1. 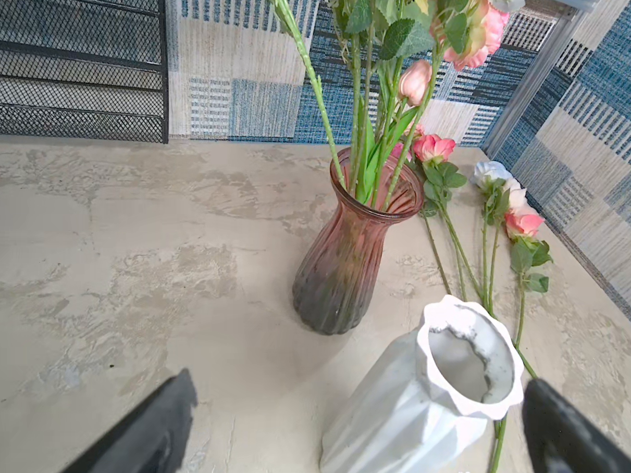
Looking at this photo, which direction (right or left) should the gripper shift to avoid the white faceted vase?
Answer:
Left
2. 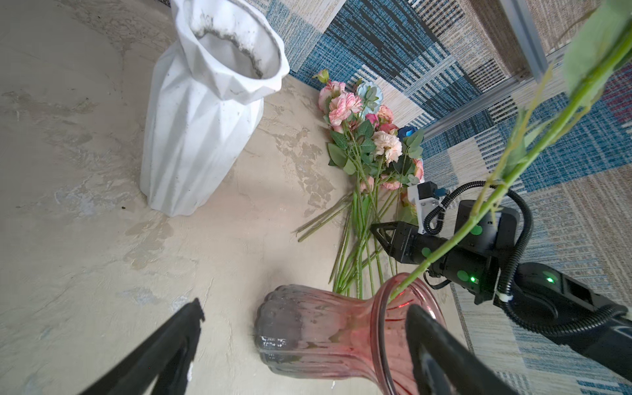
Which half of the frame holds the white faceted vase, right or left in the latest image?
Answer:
Left
